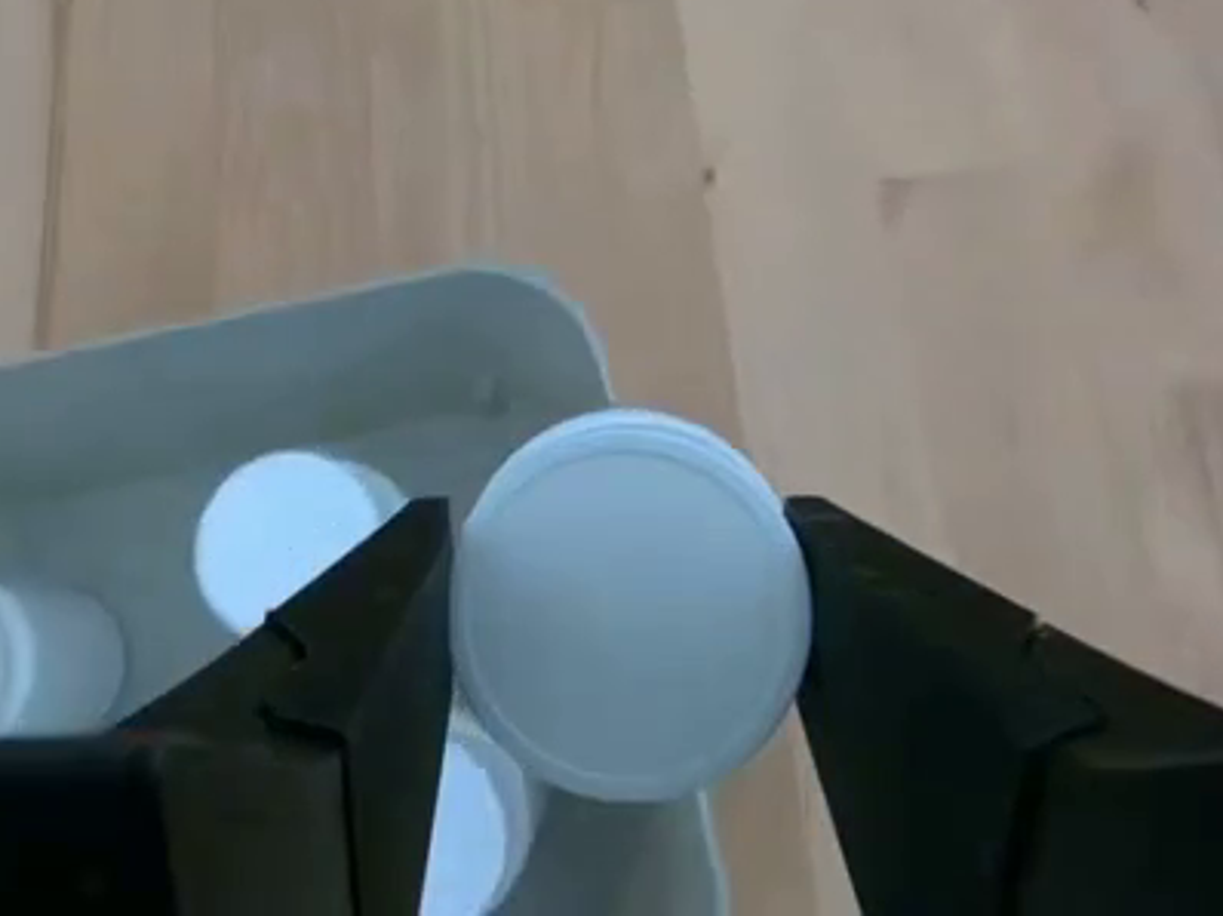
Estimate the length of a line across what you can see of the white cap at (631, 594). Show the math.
Physical size ≈ 3.6 cm
Edges: (631, 410), (631, 800)
Apparent size = 800 − 410 = 390 px
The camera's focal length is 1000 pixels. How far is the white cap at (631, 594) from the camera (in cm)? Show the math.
Distance from the camera = focal length × physical size / apparent size = 1000 × 3.6 / 390 = 9.2 cm
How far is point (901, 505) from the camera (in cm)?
25.0
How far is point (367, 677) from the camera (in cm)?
6.6
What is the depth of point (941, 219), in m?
0.272
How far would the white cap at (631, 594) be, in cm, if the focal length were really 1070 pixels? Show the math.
Distance from the camera = focal length × physical size / apparent size = 1070 × 3.6 / 390 = 9.9 cm
